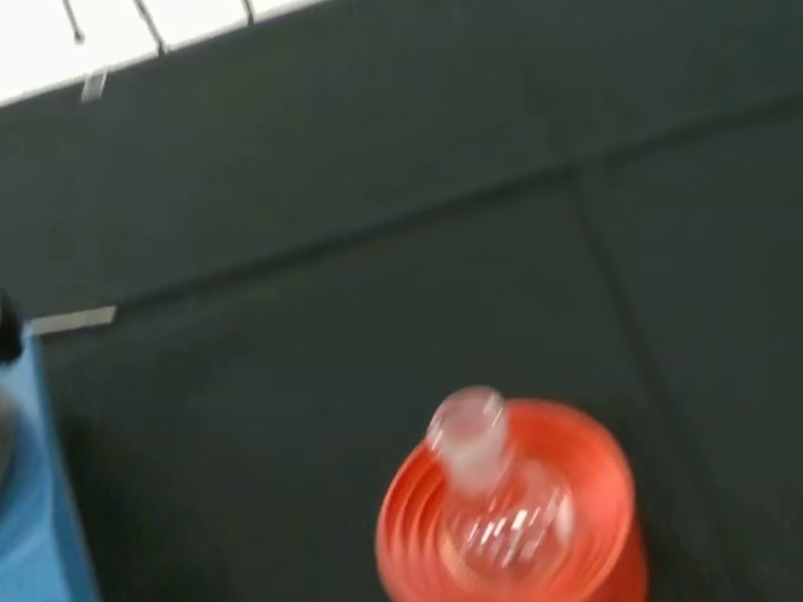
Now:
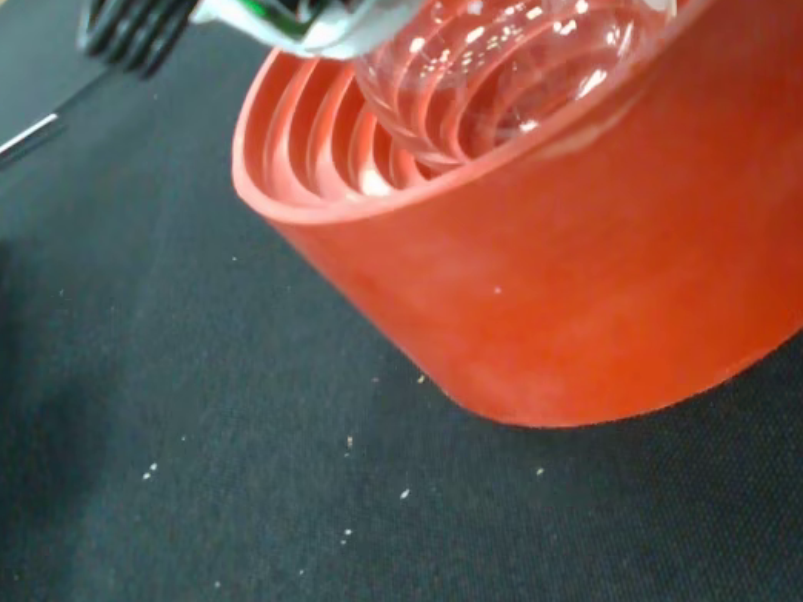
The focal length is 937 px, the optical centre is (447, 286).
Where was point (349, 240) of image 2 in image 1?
out of view
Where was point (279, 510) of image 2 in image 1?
out of view
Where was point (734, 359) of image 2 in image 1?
out of view
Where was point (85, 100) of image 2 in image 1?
[139, 298]
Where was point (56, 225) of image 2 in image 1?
[140, 417]
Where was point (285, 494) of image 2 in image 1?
out of view
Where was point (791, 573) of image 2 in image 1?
out of view
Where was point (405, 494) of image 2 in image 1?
out of view
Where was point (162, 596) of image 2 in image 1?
out of view
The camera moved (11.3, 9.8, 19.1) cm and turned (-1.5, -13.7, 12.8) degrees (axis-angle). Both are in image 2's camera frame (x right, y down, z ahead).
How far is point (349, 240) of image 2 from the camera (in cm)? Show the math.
In image 1: out of view, so can't triangulate
Depth ≈ 11.9 cm
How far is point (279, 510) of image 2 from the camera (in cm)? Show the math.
In image 1: out of view, so can't triangulate
Depth ≈ 16.9 cm
